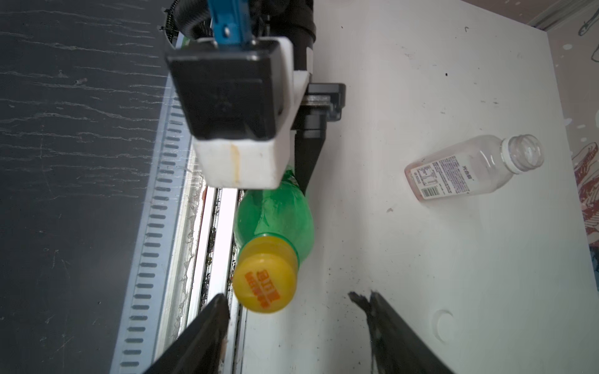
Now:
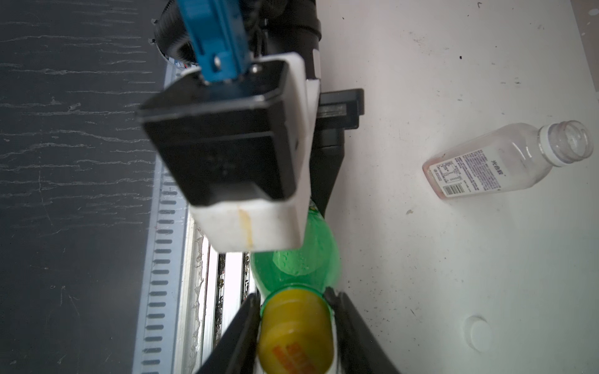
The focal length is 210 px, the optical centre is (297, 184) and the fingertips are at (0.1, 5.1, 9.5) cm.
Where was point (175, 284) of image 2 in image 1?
[165, 257]
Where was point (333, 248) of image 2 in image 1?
[308, 215]
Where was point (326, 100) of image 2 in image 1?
[313, 90]
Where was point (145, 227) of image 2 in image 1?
[140, 201]
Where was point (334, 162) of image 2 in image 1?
[315, 146]
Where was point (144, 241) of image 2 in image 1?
[139, 214]
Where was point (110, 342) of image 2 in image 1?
[98, 307]
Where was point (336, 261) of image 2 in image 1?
[311, 228]
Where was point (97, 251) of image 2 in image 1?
[93, 219]
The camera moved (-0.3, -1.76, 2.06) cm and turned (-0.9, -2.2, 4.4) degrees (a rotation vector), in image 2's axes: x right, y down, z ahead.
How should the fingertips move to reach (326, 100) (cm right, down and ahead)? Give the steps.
Match in image 1: (313, 90)
Lens distortion: small, but non-square pixels can throw off triangulation
Depth by eye ≈ 11.5 cm
Right of the camera ≈ 1.6 cm
Down from the camera ≈ -4.3 cm
From the fingertips = (right, down, depth) − fingertips = (1.6, -4.3, 11.5) − (0.1, 5.1, 9.5) = (1.5, -9.4, 2.0) cm
Between the fingers? no
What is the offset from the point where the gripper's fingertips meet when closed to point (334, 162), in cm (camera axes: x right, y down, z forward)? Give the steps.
Match in image 1: (315, 146)
Lens distortion: small
Corrected for the turn = (315, 146) rotated by (0.9, 2.2, -4.4) degrees = (320, 141)
Disparity in y = 141 − 162 = -21 px
Pixels from centre = 141 − 184 = -43 px
Depth = (focal length × move down − pixels from centre × move ahead) ÷ disparity = (210 × (-1.76) − (-43) × 2.06) ÷ (-21) = (-369.6 − (-88.58)) ÷ (-21) = -281.02 ÷ (-21) = 13.4 cm
Right of the camera = (x − centre x) × depth ÷ focal length = (334 − 297) × 13.4 ÷ 210 = 2.4 cm
Down from the camera = (y − centre y) × depth ÷ focal length = (162 − 184) × 13.4 ÷ 210 = -1.4 cm
From the fingertips = (right, down, depth) − fingertips = (2.4, -1.4, 13.4) − (0.1, 5.1, 9.5) = (2.3, -6.5, 3.9) cm
Between the fingers? no
